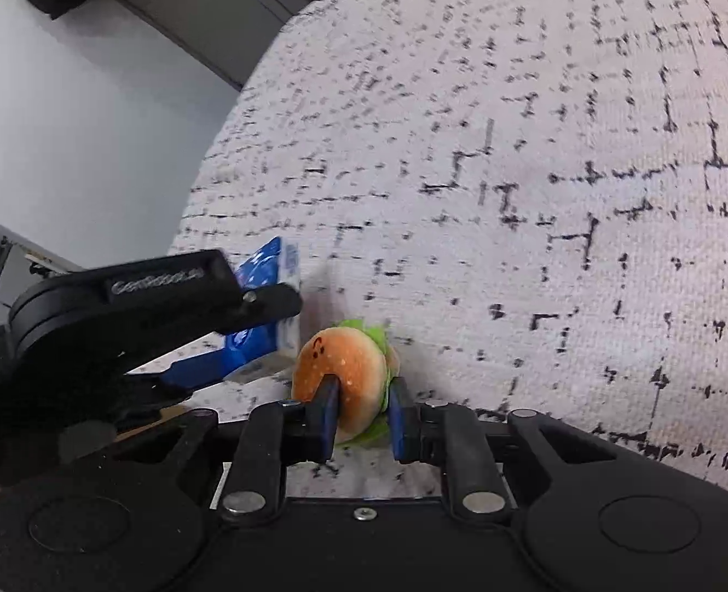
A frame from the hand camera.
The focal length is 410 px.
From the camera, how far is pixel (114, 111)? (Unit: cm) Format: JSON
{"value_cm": 110.2}
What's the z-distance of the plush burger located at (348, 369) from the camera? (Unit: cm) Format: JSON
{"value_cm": 13.7}
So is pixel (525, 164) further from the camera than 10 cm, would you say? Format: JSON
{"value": true}
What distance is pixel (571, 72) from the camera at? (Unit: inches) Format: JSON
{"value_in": 7.1}
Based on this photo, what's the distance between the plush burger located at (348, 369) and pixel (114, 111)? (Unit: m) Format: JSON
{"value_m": 1.438}
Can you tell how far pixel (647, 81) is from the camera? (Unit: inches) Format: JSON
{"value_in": 5.6}
